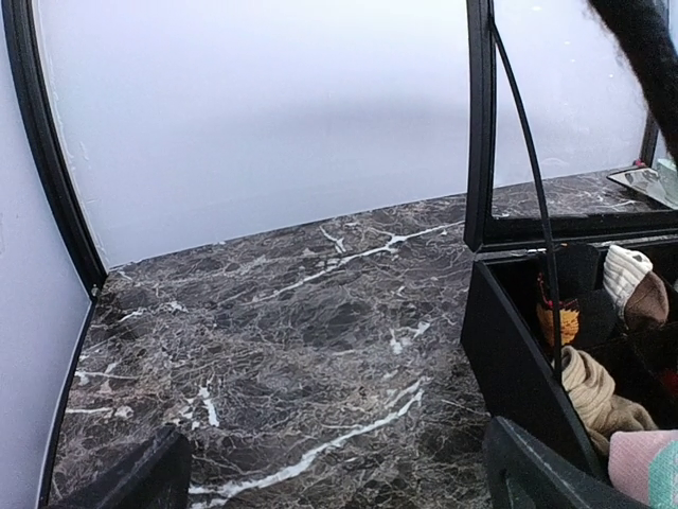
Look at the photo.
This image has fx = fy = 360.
Looking at this photo, is the spot at pixel [440, 157] farther from the camera than the spot at pixel [550, 451]?
=> Yes
Looking at this photo, is the spot at pixel [351, 475] farther from the camera than the spot at pixel [372, 186]?
=> No
Looking at this photo, is the spot at pixel [109, 318] farther from the camera than the spot at pixel [165, 238]?
=> No
